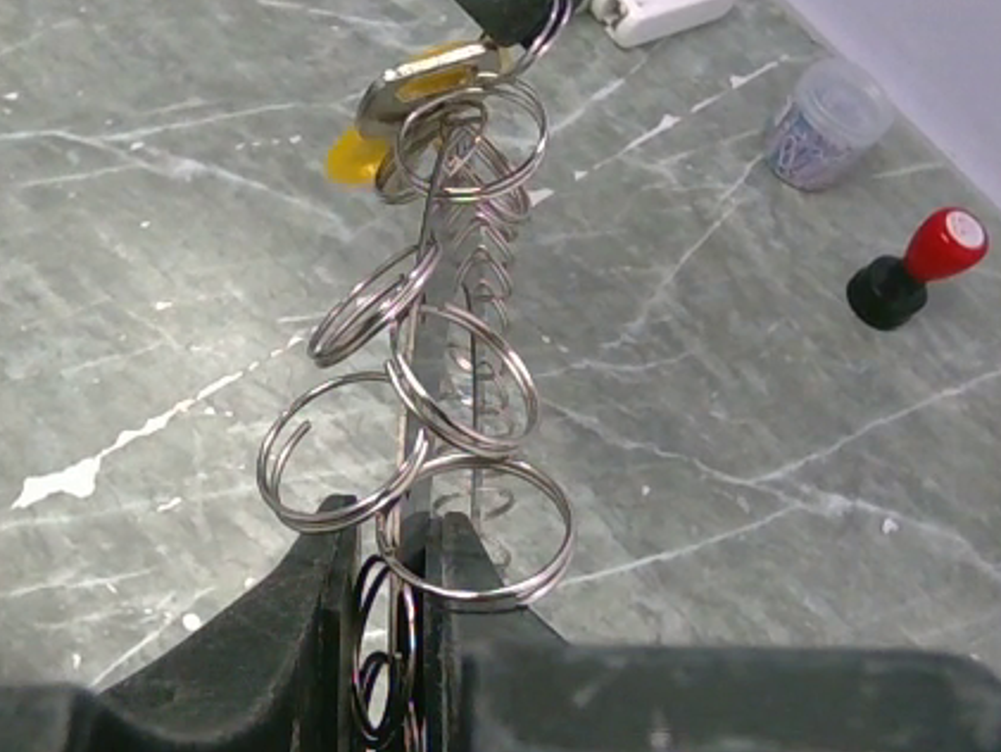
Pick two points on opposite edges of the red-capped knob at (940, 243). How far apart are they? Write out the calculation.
Actual size ≈ 3.3 cm
Edge pixels: (923, 226), (966, 270)
Size in pixels = √((966 - 923)² + (270 - 226)²) = 62 px
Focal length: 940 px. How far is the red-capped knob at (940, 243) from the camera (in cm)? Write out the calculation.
Distance = focal length · actual size / size in pixels = 940 · 3.3 / 62 = 50.0 cm
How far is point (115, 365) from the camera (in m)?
0.428
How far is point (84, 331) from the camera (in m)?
0.431
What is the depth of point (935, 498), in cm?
51.3
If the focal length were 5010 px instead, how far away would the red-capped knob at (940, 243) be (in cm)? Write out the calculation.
Distance = focal length · actual size / size in pixels = 5010 · 3.3 / 62 = 266.7 cm
